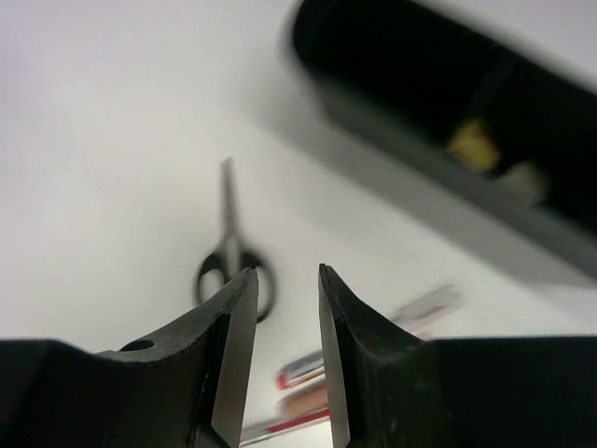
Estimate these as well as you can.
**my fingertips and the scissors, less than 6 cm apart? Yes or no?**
no

